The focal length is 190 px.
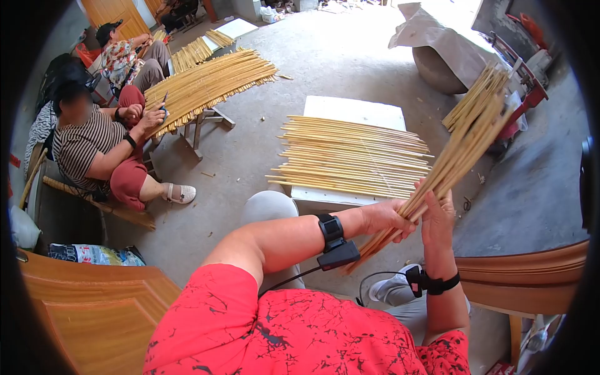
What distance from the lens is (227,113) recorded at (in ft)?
3.34

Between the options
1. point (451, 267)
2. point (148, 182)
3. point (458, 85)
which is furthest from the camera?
point (458, 85)

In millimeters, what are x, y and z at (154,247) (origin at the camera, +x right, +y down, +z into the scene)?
(-813, 348, 794)

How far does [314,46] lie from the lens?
119.3 cm

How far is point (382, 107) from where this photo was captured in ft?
2.30

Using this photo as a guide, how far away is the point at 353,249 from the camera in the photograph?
300mm

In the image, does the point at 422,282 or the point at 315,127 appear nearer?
the point at 422,282

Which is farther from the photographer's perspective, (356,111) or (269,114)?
(269,114)

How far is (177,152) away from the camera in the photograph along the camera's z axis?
0.98 m

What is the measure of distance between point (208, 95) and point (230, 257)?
2.386 ft

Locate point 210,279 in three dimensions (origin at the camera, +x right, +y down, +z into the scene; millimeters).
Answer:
(-107, 111, 188)

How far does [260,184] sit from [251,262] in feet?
2.11

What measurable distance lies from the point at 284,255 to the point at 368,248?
0.18 m

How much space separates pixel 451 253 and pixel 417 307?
0.20 meters

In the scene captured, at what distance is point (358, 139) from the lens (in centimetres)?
64.0

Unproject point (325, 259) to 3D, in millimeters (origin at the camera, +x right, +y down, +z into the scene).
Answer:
(40, 123, 301)

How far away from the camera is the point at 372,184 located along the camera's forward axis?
59.5 centimetres

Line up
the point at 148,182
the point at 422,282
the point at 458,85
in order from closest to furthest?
the point at 422,282 → the point at 148,182 → the point at 458,85

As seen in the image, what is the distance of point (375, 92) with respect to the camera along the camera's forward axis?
102.5cm

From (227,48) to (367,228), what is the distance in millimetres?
1377

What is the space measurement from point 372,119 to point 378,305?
77.2cm

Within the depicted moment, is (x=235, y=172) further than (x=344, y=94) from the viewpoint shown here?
No

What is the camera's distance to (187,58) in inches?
40.12
